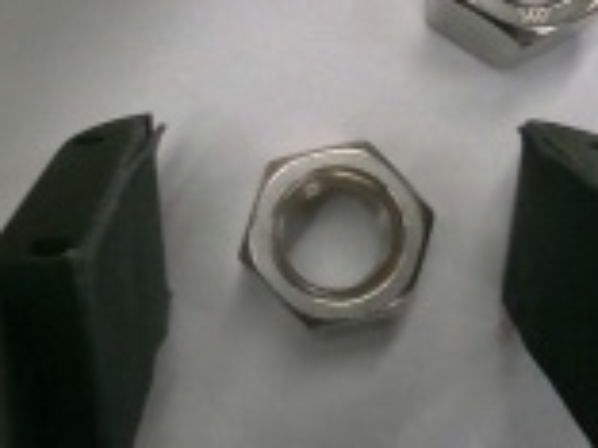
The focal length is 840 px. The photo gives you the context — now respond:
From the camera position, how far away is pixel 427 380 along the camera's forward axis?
0.349 feet

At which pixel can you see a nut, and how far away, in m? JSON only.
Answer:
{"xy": [335, 231], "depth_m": 0.108}

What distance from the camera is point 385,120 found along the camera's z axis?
110 millimetres

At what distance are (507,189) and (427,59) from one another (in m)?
0.020

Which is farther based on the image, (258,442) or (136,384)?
(258,442)

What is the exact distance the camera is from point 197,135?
11.0 cm

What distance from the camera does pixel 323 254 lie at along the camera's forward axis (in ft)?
0.354

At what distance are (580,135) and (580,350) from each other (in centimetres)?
2.6

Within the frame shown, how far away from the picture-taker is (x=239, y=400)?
0.347ft

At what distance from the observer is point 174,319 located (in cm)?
10.7

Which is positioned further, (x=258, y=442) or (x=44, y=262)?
(x=258, y=442)

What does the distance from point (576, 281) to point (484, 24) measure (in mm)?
35

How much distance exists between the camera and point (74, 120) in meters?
0.110

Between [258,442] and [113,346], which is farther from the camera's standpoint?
[258,442]

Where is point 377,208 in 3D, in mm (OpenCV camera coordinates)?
(10, -2, 108)

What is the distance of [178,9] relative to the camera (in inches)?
4.39

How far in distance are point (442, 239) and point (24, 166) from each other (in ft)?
0.181

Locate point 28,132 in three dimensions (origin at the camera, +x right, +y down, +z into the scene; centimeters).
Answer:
(-3.5, -1.2, 11.0)
